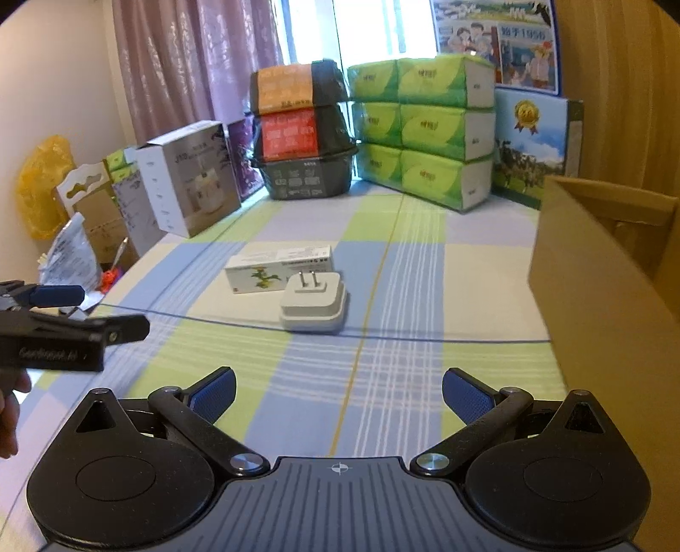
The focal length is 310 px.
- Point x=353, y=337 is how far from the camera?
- Roughly 29.9 cm.
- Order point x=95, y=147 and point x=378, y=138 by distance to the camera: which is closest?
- Point x=378, y=138.
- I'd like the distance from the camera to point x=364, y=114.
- Roughly 53.4 cm.
